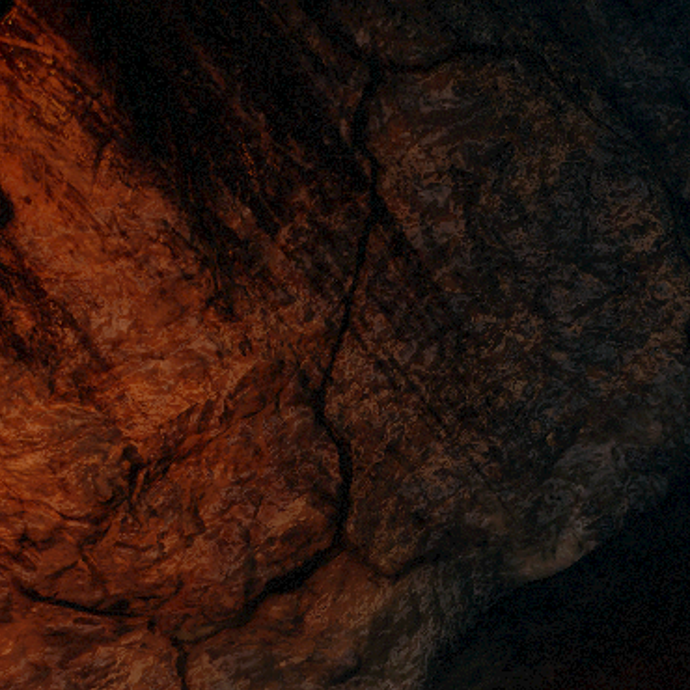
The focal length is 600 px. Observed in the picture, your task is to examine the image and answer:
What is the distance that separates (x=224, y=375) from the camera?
3301mm

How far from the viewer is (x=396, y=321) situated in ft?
12.9

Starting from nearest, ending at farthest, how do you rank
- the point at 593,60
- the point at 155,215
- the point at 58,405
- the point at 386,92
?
1. the point at 58,405
2. the point at 155,215
3. the point at 386,92
4. the point at 593,60

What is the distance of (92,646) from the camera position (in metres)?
3.20

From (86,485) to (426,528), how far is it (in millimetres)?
2199

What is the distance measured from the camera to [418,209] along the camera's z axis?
3.94 meters

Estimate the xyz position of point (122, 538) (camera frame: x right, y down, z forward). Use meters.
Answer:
(-1.12, 0.99, 3.03)

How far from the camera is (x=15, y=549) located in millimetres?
3048

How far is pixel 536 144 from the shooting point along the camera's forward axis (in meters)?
4.20

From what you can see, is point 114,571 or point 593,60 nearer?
point 114,571

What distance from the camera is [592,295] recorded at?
4124 millimetres

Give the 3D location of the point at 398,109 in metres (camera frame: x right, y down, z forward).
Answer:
(0.35, -1.42, 3.94)

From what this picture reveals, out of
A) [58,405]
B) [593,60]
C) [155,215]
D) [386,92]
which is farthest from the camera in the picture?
[593,60]

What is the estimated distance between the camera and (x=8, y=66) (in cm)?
285

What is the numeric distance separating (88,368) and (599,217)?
11.0 feet

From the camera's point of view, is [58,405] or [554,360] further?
[554,360]

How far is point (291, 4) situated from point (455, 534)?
347cm

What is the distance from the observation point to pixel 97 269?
127 inches

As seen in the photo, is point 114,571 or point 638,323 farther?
point 638,323

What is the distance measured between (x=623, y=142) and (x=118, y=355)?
3652 millimetres

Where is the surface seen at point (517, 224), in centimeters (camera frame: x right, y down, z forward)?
(118, -79, 412)

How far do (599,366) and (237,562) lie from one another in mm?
2746

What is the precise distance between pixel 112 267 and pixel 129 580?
1621 millimetres
